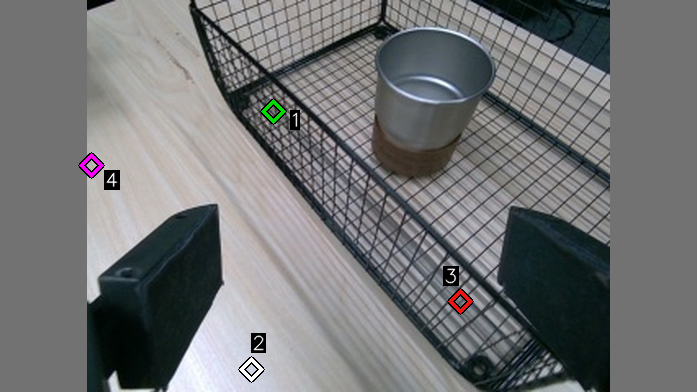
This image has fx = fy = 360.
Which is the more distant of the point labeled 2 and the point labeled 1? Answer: the point labeled 1
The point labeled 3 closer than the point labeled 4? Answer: yes
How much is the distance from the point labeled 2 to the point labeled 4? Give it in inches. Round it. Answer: 9 inches
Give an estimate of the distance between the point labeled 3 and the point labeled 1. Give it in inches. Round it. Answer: 9 inches
